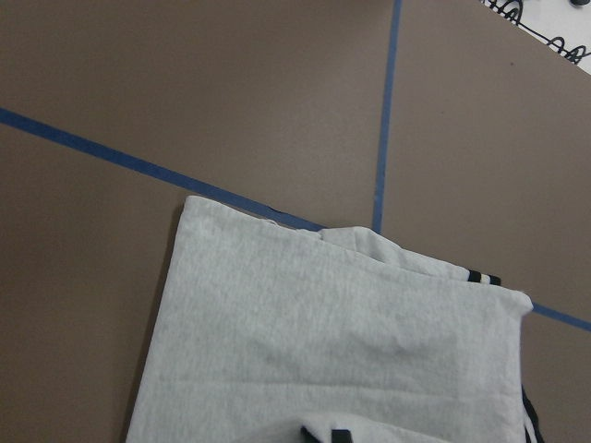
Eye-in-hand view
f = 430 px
From the viewpoint of this photo, the spot at [553, 67] is 519 mm away.
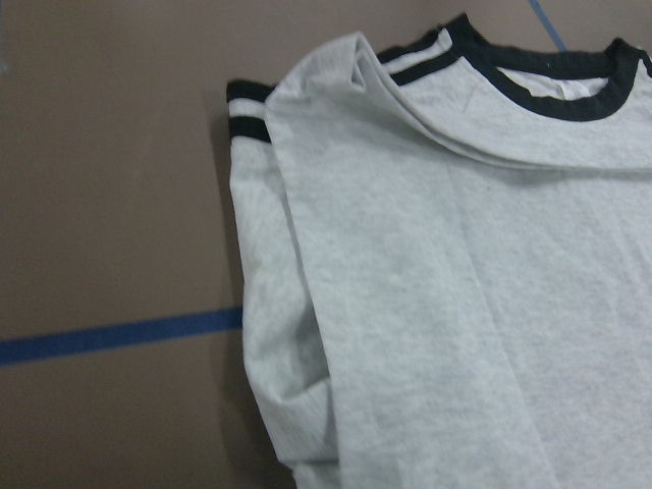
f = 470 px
From the viewpoint of this photo, the spot at [371, 344] is 198 mm away.
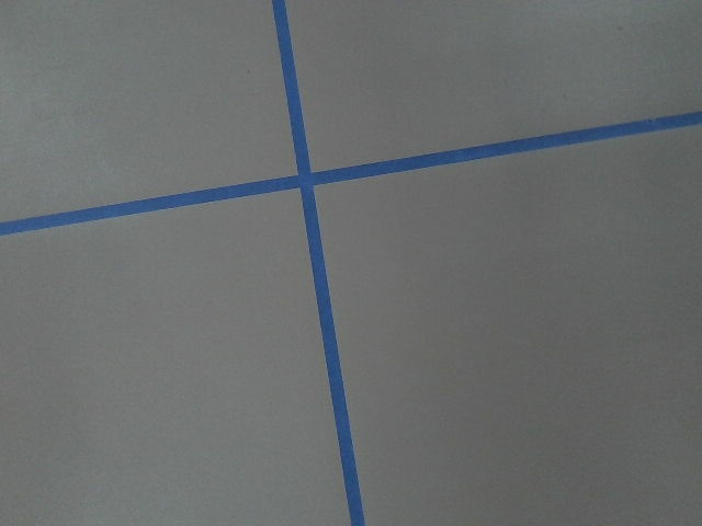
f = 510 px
From the viewpoint of this photo, the spot at [49, 207] is 392 mm away.
